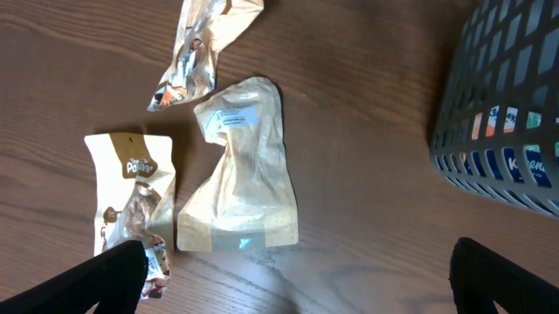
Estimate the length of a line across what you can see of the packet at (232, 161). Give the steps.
Physical span ≈ 20.9 cm
Edges: (228, 88), (238, 249)
Apparent span = √((238 − 228)² + (249 − 88)²) = 161 px
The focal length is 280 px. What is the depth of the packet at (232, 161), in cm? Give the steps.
Distance = focal length × physical span ÷ apparent span = 280 × 20.9 ÷ 161 = 36.3 cm
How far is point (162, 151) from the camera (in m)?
0.348
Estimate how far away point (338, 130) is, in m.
0.384
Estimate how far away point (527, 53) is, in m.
0.187
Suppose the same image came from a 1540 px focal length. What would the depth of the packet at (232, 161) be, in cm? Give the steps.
Distance = focal length × physical span ÷ apparent span = 1540 × 20.9 ÷ 161 = 199.9 cm
